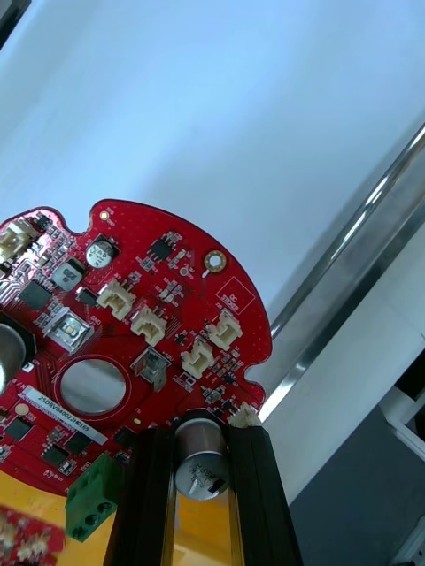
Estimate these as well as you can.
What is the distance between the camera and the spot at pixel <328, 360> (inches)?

10.2 inches.

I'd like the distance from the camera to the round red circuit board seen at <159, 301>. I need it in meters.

0.097 meters.

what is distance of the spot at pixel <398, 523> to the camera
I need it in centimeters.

147.3 centimeters.

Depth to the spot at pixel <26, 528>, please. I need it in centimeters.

21.8 centimeters.

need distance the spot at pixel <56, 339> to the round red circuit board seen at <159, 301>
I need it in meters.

0.031 meters.

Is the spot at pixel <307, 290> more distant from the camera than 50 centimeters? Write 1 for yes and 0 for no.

0

